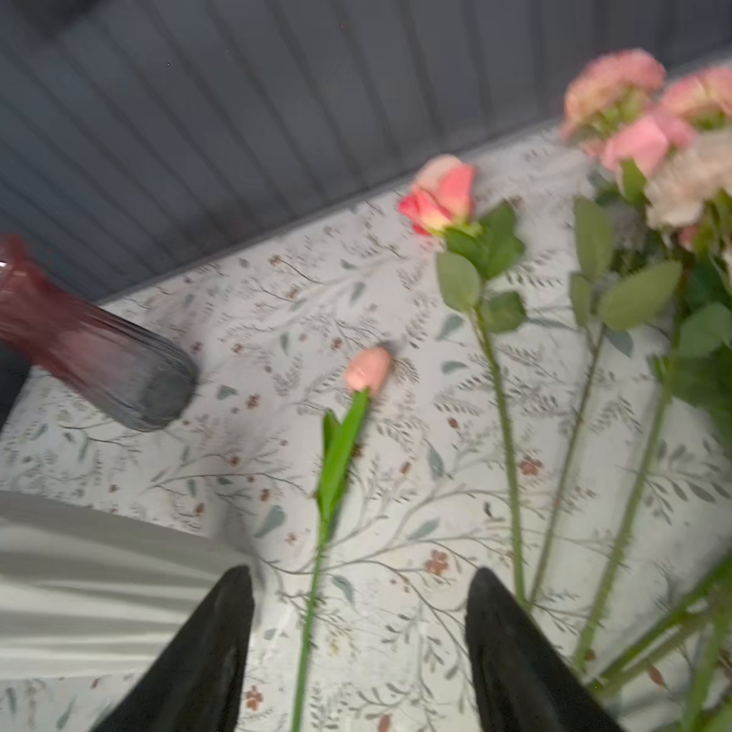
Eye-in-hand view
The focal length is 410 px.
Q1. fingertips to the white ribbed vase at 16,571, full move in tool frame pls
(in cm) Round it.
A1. 16 centimetres left / 8 centimetres down / 7 centimetres forward.

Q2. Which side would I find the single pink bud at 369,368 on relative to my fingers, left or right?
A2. Right.

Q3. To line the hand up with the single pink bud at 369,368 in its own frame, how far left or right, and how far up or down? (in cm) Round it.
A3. 1 centimetre right / 8 centimetres down.

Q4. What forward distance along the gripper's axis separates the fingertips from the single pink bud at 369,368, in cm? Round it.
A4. About 25 centimetres.

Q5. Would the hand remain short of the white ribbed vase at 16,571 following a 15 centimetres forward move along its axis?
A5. No.

